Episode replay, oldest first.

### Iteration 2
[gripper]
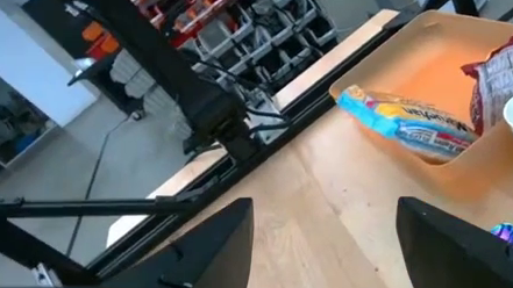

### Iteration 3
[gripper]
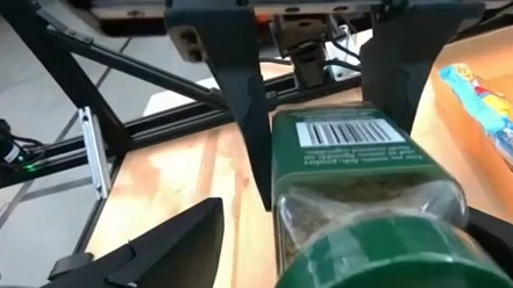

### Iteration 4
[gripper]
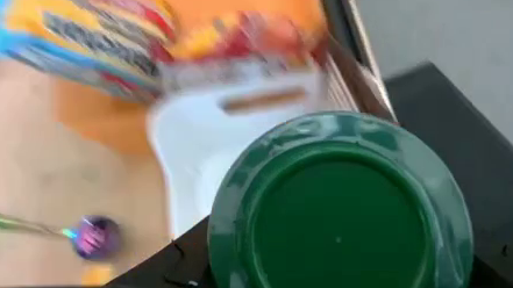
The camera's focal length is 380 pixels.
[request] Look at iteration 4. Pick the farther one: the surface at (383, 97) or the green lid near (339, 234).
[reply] The surface at (383, 97).
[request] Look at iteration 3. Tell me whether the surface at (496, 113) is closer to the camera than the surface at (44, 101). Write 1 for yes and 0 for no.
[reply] 1
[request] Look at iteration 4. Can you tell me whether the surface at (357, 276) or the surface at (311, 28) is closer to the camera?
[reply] The surface at (357, 276).
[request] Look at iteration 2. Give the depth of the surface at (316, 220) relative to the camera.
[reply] Approx. 0.460 m.
